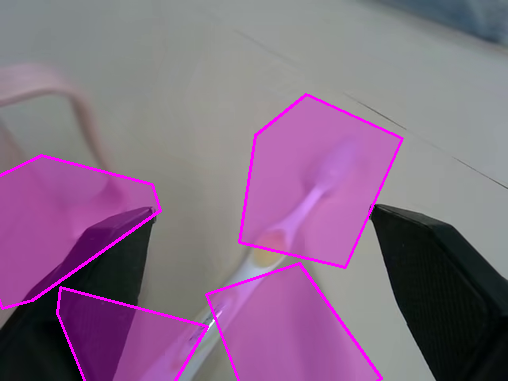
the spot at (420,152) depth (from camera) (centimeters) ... 22
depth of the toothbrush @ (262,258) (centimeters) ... 17
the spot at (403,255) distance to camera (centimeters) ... 8
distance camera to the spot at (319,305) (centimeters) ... 15
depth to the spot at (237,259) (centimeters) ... 17
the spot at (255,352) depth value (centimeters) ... 14
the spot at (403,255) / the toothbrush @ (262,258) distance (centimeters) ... 9
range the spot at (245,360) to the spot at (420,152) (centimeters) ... 18
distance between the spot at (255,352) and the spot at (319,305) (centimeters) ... 4
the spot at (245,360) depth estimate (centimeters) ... 14
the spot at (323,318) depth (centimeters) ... 15
